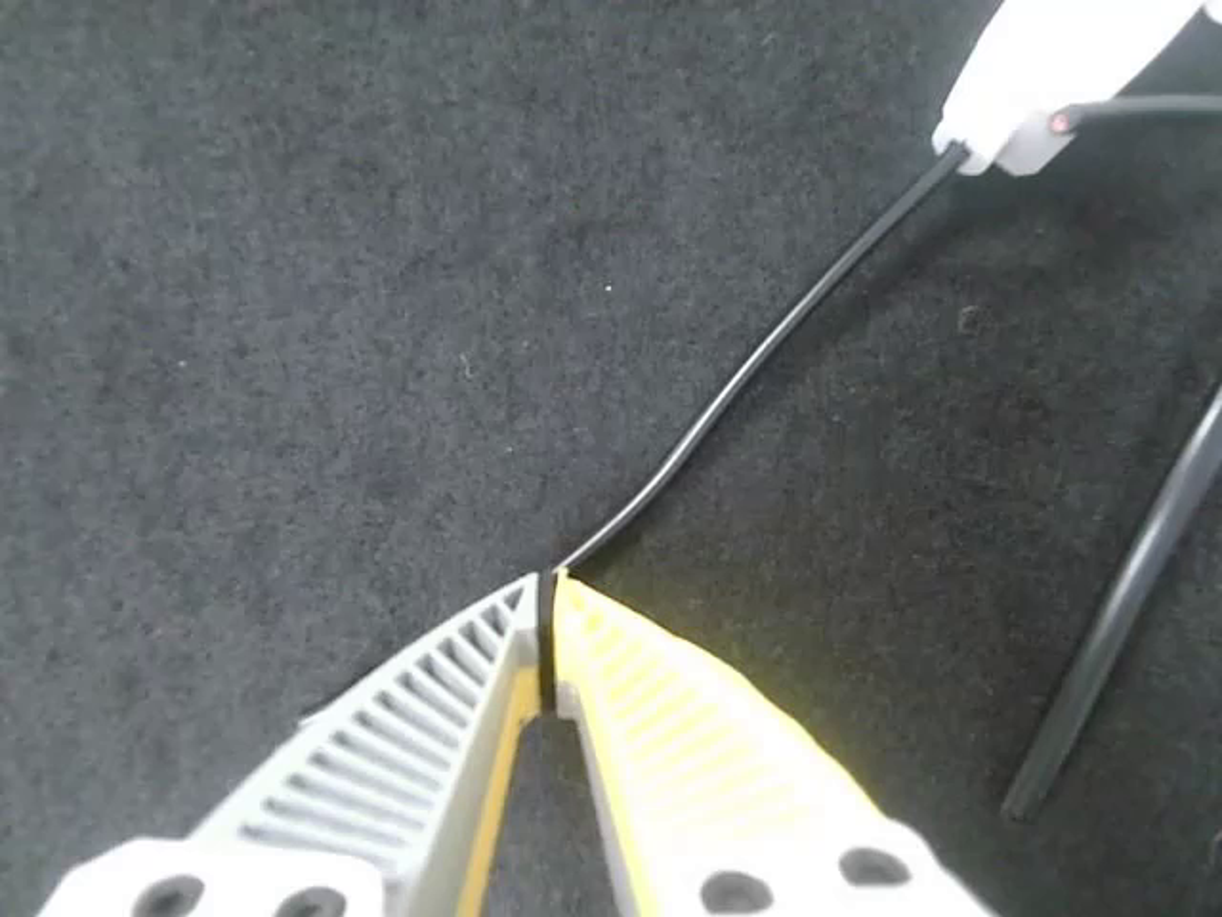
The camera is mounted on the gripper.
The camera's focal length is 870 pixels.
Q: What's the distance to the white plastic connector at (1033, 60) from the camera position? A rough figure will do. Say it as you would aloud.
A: twelve centimetres
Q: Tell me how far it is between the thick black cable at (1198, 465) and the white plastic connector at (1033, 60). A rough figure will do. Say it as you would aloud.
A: seven centimetres
